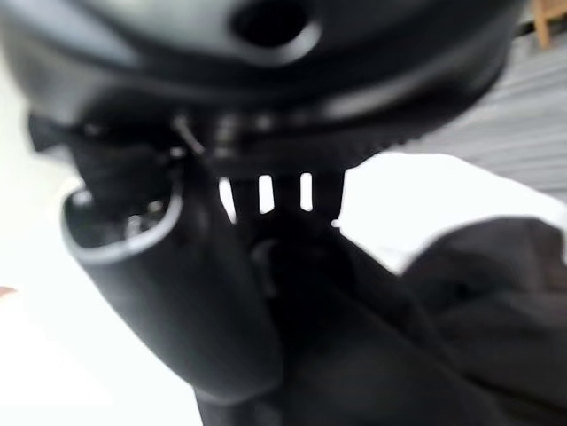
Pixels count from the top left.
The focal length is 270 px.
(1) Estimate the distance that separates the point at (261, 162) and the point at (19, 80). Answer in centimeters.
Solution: 5.6 centimeters
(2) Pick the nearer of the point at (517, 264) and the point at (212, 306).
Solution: The point at (212, 306)
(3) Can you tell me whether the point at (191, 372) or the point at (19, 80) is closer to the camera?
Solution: The point at (19, 80)
